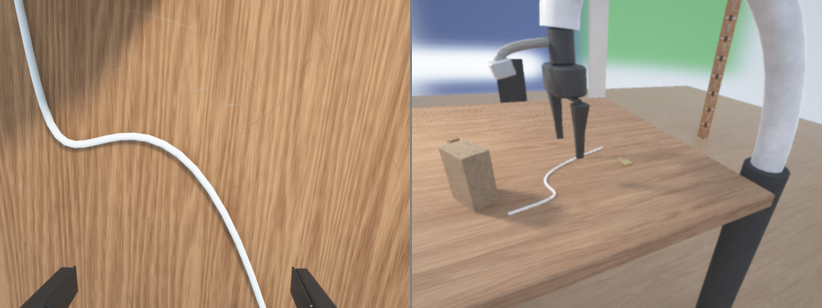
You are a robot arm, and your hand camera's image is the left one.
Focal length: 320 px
How far is the spot at (372, 142) from where the picture was taken, in millimeters?
About 185 mm.
How far does the camera sit from the spot at (282, 261), in millimeters?
About 207 mm.
What's farther from the viewpoint: the spot at (172, 304) or the spot at (115, 54)?
The spot at (172, 304).
What distance is the spot at (44, 111) from the camera at, in millimeters?
About 183 mm.
what is distance between the spot at (21, 222) and the spot at (327, 178)
(Unit: millimeters)
About 192 mm.
what depth is the spot at (327, 178) at
(Unit: millimeters)
About 192 mm.
The spot at (172, 304) is how far from the spot at (282, 261), in millimeters?
About 79 mm.
